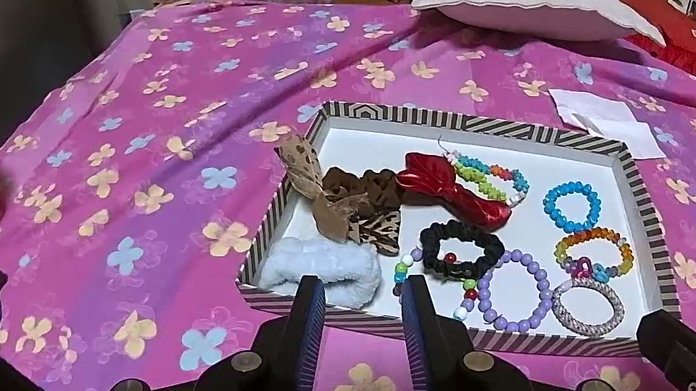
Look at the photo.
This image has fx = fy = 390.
Q: Along the viewing direction, how far away is the white scrunchie near 348,272 in meters? Just the number.
A: 0.258
Q: distance camera the white paper near 607,119
[meters] Just the number.
A: 0.432
Q: What would you say the width of the black scrunchie near 433,235 is in meters? Just the number.
A: 0.064
